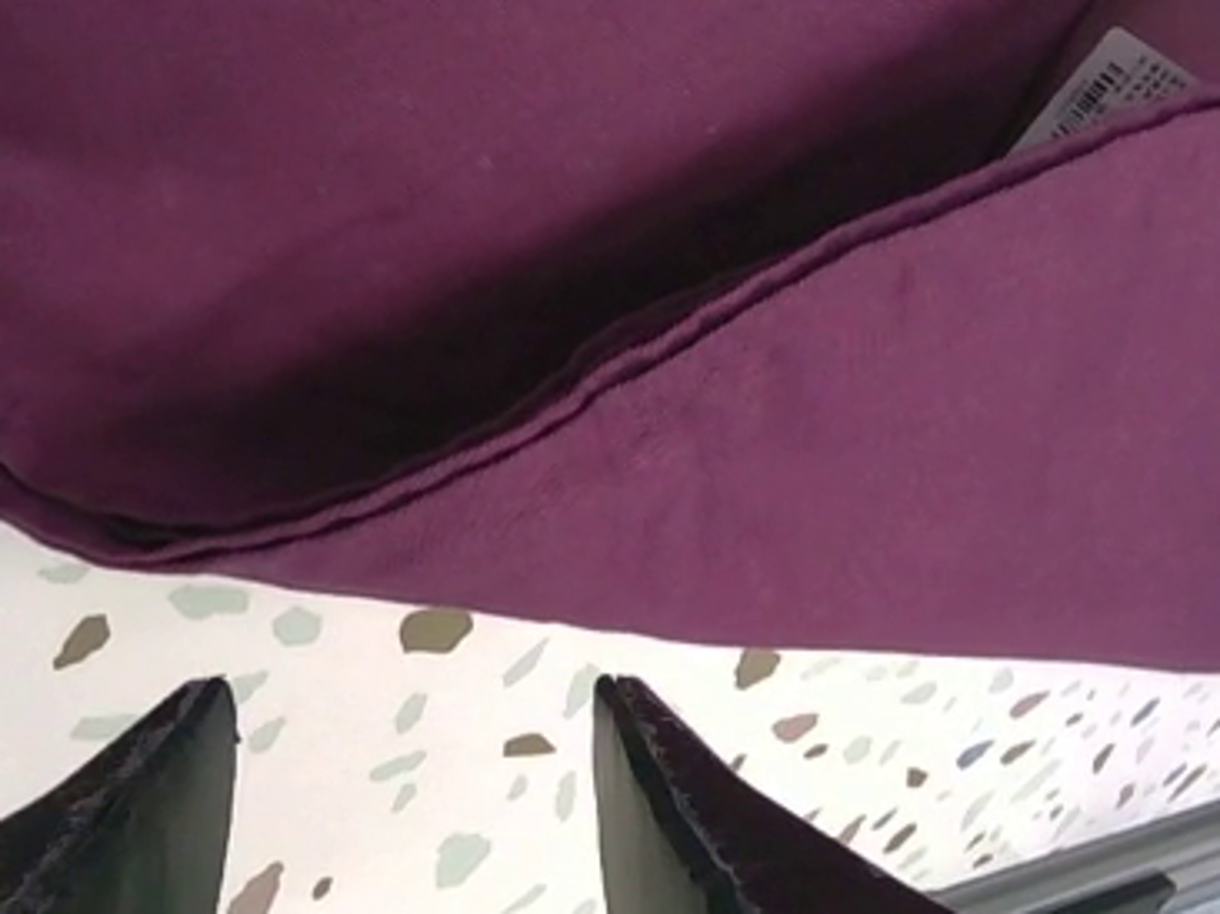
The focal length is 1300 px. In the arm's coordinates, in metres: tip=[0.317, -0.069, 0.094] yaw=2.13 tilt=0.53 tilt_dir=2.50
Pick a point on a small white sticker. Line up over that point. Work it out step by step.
Small white sticker: at (1121, 71)
Going straight down, the gripper lands at: (183, 351)
Gap right in the picture ≈ 0.190 m
Gap up in the picture ≈ 0.018 m
Picture right, in the arm's axes = (cos(yaw), sin(yaw)) = (cos(2.13), sin(2.13)) = (-0.531, 0.848)
Picture up, in the arm's axes = (-sin(yaw), cos(yaw)) = (-0.848, -0.531)
Move = gap right * picture right + gap up * picture up = 0.190 * (-0.531, 0.848) + 0.018 * (-0.848, -0.531) = (-0.116, 0.152) m
Target = tip + move = (0.317, -0.069) + (-0.116, 0.152) = (0.201, 0.083) m
Distance to move = sqrt((-0.116)^2 + 0.152^2) = 0.191 m
Lined up before the move (within 0.02 m)? 0.191 >= 0.02, so no
